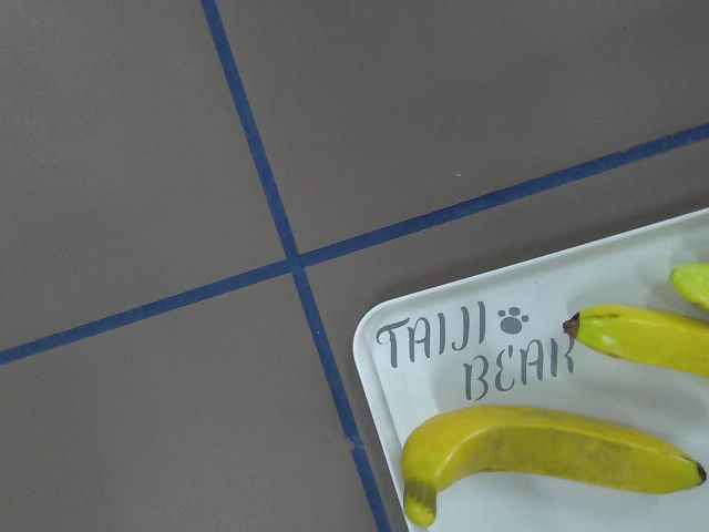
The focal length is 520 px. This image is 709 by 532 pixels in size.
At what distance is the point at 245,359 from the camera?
1.234ft

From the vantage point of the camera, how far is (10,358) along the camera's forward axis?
1.293 ft

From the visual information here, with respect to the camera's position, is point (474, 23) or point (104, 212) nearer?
point (474, 23)

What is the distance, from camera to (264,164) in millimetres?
367

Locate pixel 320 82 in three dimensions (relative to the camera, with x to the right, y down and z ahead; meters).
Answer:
(-0.024, -0.130, 0.360)

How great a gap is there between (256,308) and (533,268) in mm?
196

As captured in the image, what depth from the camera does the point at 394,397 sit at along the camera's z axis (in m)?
0.365

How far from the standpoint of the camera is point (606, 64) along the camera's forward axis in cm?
34.1

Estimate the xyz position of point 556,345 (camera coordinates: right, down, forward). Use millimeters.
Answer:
(138, 52, 354)

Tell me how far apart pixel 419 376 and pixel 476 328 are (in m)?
0.052

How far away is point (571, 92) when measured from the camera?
34.4 centimetres

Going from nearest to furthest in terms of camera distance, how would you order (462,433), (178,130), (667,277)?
(462,433) < (667,277) < (178,130)

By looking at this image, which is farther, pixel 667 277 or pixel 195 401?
pixel 195 401

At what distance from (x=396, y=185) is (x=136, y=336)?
22.1 centimetres

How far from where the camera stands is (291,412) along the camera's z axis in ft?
1.230

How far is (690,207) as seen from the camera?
0.341 meters

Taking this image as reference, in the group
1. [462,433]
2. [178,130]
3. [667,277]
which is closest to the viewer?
[462,433]

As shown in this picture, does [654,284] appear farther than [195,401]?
No

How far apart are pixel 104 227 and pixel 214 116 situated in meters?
0.116

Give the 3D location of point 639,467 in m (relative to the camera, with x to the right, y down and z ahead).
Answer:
(0.177, 0.123, 0.319)

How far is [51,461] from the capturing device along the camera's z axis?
39.5 cm

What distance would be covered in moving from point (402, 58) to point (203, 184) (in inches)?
6.54

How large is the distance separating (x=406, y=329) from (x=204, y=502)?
0.200 meters
